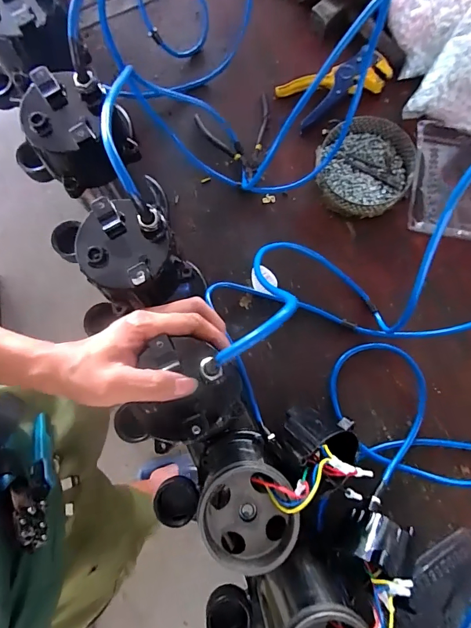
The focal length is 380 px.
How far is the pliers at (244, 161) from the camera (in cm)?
59.3
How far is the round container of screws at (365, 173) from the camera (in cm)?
57.2
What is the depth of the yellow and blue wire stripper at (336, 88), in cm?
59.6
